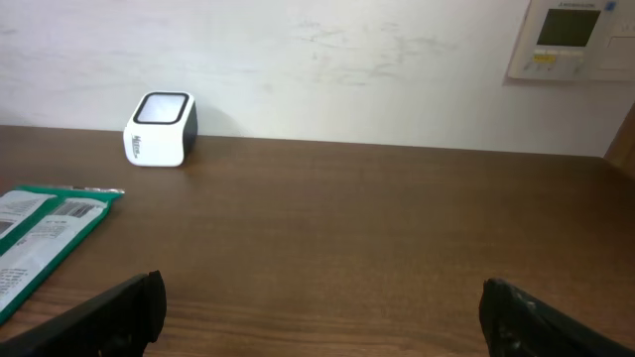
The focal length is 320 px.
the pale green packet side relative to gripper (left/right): left
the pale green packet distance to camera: 36.6 cm
